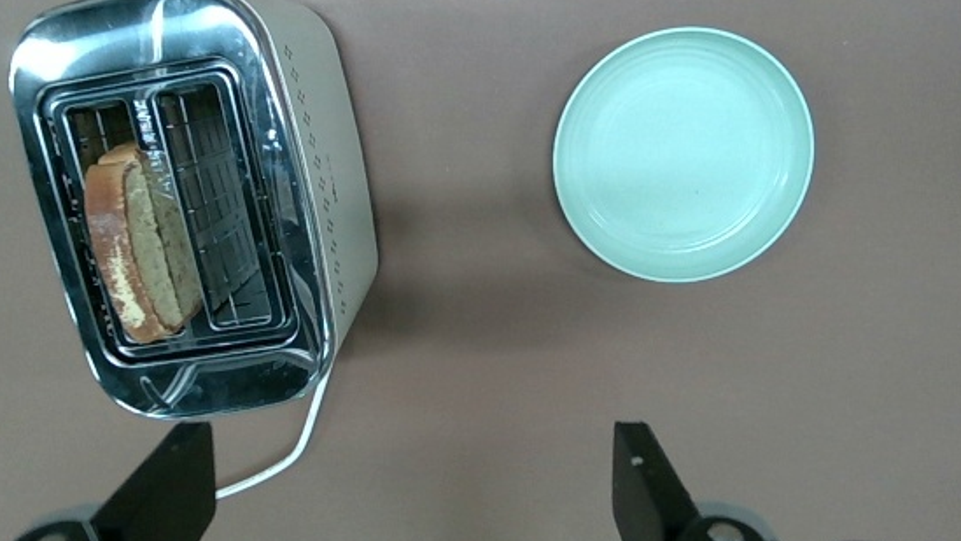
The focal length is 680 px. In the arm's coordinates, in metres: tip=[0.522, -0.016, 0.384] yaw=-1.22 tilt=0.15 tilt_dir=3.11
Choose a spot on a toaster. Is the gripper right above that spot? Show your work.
Toaster: pixel (221, 83)
Spot straight below the gripper: (472, 148)
Error right in the picture ~ -0.126 m
Error up in the picture ~ 0.069 m
Picture right, in the arm's axes = (cos(yaw), sin(yaw)) = (cos(-1.22), sin(-1.22)) = (0.344, -0.939)
Picture up, in the arm's axes = (-sin(yaw), cos(yaw)) = (0.939, 0.344)
Move = error right * picture right + error up * picture up = -0.126 * (0.344, -0.939) + 0.069 * (0.939, 0.344) = (0.021, 0.142) m
Goal = tip + move = (0.522, -0.016) + (0.021, 0.142) = (0.543, 0.126) m
Length of the move = sqrt(0.021**2 + 0.142**2) = 0.144 m
Lined up (within 0.02 m)? 0.144 >= 0.02, so no
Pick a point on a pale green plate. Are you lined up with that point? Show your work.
Pale green plate: pixel (685, 140)
Spot straight below the gripper: (472, 148)
Error right in the picture ~ 0.168 m
Error up in the picture ~ 0.003 m
Picture right, in the arm's axes = (cos(yaw), sin(yaw)) = (cos(-1.22), sin(-1.22)) = (0.344, -0.939)
Picture up, in the arm's axes = (-sin(yaw), cos(yaw)) = (0.939, 0.344)
Move = error right * picture right + error up * picture up = 0.168 * (0.344, -0.939) + 0.003 * (0.939, 0.344) = (0.061, -0.157) m
Goal = tip + move = (0.522, -0.016) + (0.061, -0.157) = (0.583, -0.173) m
Length of the move = sqrt(0.061**2 + (-0.157)**2) = 0.168 m
Lined up (within 0.02 m)? 0.168 >= 0.02, so no
